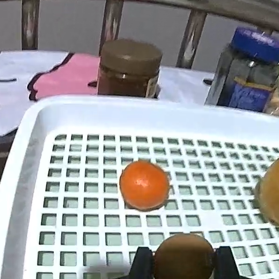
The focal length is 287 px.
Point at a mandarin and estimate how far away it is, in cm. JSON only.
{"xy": [144, 185], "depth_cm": 19.9}
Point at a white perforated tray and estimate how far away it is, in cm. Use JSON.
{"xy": [75, 121], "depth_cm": 26.0}
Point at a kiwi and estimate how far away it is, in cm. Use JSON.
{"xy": [184, 262], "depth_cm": 10.8}
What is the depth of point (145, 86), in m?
0.31
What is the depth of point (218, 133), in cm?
30.6
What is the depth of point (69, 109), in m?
0.25
